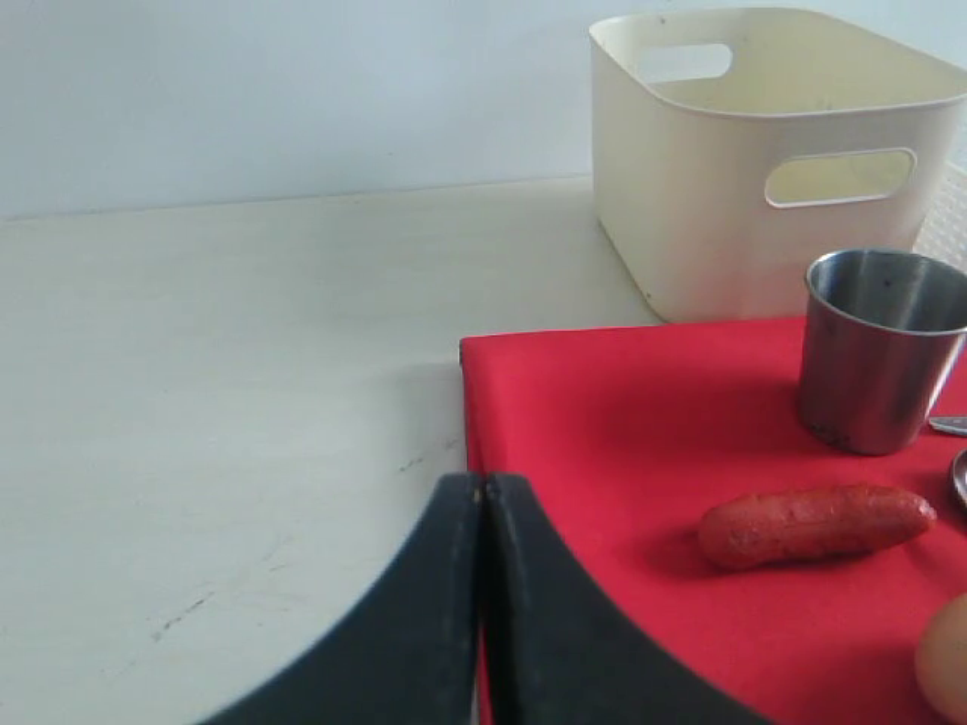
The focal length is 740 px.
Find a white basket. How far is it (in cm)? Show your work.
Pixel: (716, 225)
Opposite edges: (595, 170), (948, 154)
Size in pixels = sqrt((948 - 595)**2 + (170 - 154)**2) = 353 px
True size ~ 23.3 cm
Depth = focal length * true size / size in pixels = 740 * 23.3 / 353 = 48.8 cm
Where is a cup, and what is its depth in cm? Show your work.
Pixel: (884, 310)
Opposite edges: (875, 453), (890, 249)
Size in pixels = sqrt((890 - 875)**2 + (453 - 249)**2) = 205 px
True size ~ 10.3 cm
Depth = focal length * true size / size in pixels = 740 * 10.3 / 205 = 37.2 cm
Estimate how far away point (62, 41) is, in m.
0.585
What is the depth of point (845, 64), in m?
0.549
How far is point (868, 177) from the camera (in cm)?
51.8
